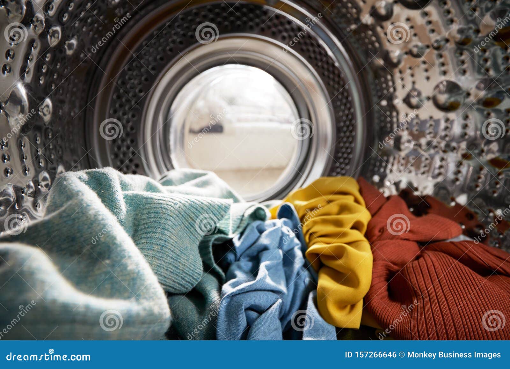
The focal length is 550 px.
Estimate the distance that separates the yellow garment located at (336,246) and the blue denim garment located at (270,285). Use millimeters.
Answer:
about 99 mm
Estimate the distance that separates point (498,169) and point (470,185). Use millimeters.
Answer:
about 49 mm
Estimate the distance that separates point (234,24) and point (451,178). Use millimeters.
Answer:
about 387 mm
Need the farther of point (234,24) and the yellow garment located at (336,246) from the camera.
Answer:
point (234,24)
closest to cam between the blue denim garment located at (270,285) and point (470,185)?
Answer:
the blue denim garment located at (270,285)
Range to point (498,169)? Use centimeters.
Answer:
about 71.4 cm
